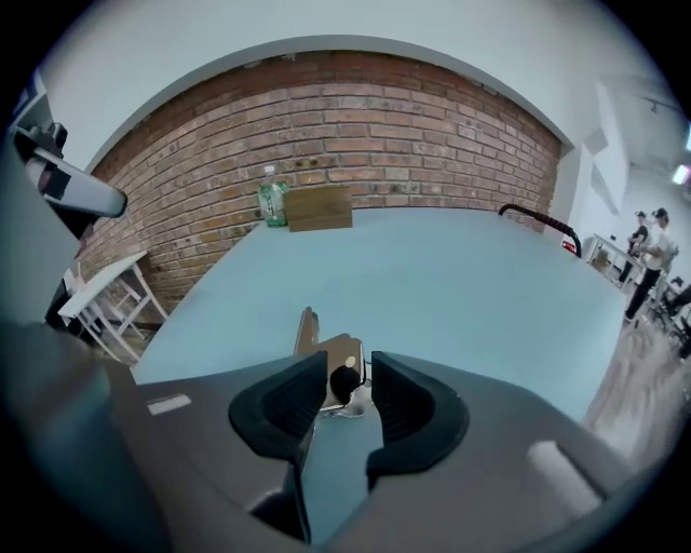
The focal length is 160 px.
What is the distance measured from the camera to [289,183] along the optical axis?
22.95 inches

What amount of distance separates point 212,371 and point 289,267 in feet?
0.646

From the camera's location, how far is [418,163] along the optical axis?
58.6 centimetres

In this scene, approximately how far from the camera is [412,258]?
0.934 ft

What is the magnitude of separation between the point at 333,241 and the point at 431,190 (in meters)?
0.591

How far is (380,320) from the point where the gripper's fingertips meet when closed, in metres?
0.080

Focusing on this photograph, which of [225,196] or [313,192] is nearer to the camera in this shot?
[313,192]

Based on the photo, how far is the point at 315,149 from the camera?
52.8cm

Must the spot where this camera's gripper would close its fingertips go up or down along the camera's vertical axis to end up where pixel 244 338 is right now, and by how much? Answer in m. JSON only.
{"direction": "down", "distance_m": 0.020}

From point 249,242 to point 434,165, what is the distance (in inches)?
31.07

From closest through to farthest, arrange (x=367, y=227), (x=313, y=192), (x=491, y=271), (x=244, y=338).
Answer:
1. (x=244, y=338)
2. (x=491, y=271)
3. (x=313, y=192)
4. (x=367, y=227)

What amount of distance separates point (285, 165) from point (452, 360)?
29.00 inches

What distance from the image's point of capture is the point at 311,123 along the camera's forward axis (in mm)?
473

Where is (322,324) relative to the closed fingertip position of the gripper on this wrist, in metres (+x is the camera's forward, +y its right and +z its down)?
(0.067, -0.020, 0.004)

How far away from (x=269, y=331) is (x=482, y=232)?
58.9 centimetres

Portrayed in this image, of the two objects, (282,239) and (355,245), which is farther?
(282,239)

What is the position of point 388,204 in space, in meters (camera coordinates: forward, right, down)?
(0.672, 0.181, -0.301)

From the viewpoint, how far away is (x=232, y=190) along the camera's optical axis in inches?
21.93

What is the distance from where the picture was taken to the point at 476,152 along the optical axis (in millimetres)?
555

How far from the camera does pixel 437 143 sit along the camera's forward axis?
1.766 ft

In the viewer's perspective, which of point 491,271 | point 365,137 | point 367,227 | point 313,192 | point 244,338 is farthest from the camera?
point 365,137

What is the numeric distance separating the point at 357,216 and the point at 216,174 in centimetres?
62.3

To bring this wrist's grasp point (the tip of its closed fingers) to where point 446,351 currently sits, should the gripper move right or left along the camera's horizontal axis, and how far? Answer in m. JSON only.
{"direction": "right", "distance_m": 0.102}

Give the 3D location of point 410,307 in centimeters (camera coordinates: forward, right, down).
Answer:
(18.6, 7.7, 4.1)

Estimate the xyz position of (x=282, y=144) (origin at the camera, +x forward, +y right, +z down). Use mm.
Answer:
(500, -246, -492)

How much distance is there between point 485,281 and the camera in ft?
0.708

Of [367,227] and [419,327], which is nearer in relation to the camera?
[419,327]
